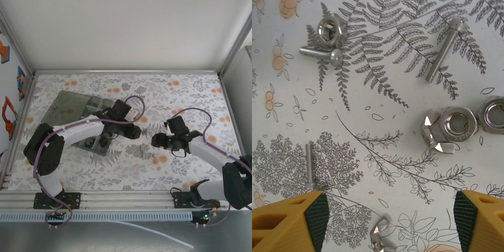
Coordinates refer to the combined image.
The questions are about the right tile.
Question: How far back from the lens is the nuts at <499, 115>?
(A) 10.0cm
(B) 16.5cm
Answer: (A)

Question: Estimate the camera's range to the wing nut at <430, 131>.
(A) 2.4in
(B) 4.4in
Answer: (B)

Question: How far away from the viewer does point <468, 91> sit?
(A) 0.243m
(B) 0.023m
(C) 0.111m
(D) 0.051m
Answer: (C)

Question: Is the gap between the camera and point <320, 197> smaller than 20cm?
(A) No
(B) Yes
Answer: (B)

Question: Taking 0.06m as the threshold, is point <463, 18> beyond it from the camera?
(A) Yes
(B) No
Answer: (A)

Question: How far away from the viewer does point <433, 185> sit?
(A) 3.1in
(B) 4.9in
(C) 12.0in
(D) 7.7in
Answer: (B)

